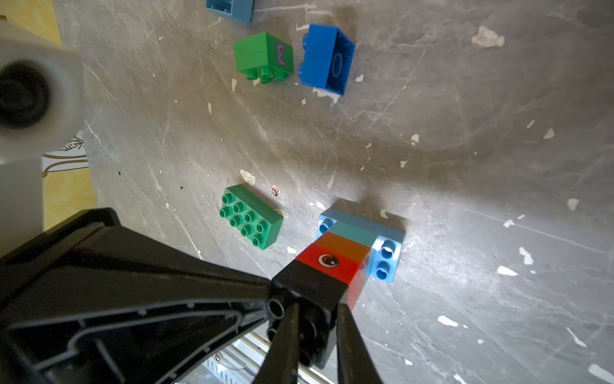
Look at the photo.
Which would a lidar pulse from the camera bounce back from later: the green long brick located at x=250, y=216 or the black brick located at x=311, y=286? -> the green long brick
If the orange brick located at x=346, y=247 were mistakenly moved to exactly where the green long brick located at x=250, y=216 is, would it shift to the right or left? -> left
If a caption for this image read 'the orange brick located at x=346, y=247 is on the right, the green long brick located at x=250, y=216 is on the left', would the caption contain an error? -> no
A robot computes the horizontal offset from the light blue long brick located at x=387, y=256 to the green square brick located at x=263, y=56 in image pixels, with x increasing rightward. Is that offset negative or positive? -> negative
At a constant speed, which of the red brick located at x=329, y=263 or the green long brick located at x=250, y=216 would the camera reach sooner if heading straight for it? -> the red brick
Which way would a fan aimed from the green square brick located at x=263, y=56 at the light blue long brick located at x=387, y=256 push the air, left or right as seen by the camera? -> right
